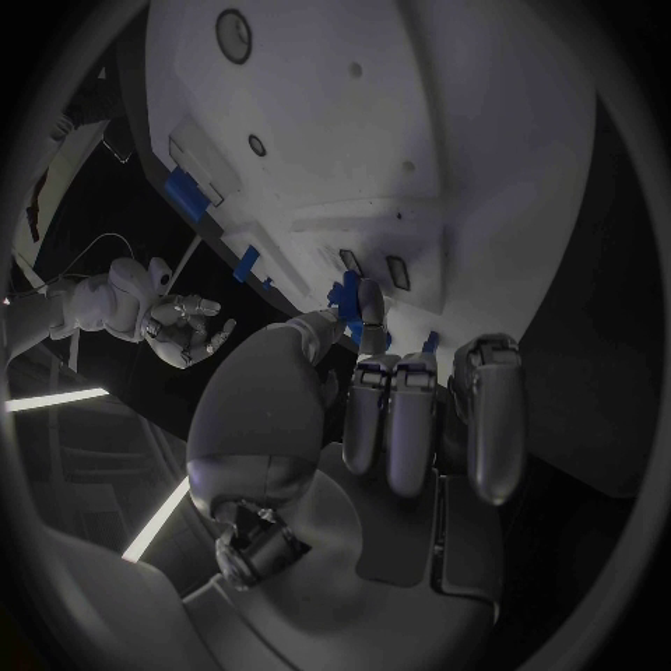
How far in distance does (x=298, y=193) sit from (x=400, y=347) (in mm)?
170

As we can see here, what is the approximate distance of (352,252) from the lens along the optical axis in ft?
0.378

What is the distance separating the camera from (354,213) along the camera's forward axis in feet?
0.325

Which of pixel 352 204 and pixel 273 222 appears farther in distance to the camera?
pixel 273 222

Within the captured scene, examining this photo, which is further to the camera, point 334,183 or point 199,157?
point 199,157

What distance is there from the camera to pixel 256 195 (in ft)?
0.449

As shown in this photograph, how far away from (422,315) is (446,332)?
22 mm

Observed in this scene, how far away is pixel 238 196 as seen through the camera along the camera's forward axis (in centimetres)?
15.3

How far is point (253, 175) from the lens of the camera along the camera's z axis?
0.378 ft

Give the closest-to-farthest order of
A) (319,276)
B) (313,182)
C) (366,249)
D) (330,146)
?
(330,146) < (313,182) < (366,249) < (319,276)

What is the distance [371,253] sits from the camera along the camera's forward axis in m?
0.105

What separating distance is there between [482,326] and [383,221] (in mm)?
81

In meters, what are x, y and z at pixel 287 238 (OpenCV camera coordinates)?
(-0.049, -0.075, 0.171)

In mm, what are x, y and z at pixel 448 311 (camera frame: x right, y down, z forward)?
(73, -13, 113)

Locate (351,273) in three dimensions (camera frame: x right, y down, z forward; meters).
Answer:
(0.009, -0.034, 0.126)

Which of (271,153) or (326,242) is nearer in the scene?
(271,153)

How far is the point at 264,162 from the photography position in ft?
0.291

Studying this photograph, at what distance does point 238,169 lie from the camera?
0.118 metres

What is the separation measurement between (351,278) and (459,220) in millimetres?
73

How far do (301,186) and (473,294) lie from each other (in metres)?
0.106

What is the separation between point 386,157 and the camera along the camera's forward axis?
55 mm

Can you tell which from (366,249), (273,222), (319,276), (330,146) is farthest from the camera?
(319,276)

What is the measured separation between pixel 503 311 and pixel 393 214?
73 millimetres
